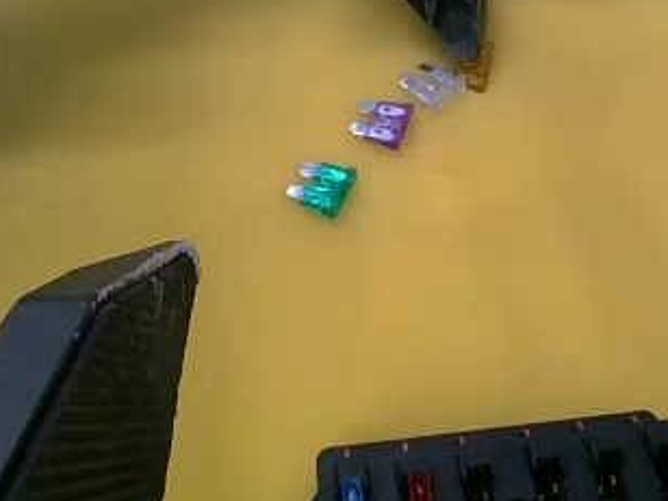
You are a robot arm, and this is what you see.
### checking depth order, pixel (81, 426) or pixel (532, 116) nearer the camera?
pixel (81, 426)

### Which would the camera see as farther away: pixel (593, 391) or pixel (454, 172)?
pixel (454, 172)

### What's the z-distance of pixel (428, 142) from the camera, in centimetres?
28.7 cm

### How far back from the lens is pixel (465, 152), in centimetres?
28.3 cm

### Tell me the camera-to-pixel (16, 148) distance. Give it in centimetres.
29.8 cm

